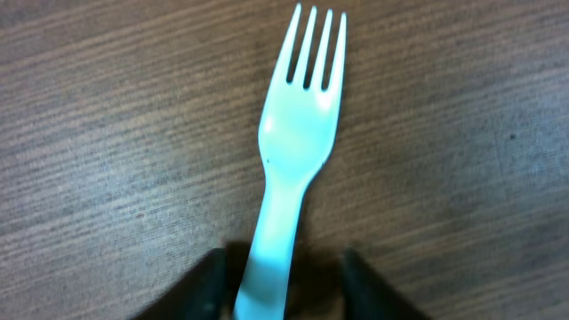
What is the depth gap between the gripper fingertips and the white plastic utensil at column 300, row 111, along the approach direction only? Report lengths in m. 0.028 meters
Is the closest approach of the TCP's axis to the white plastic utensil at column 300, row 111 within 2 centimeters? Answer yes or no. no
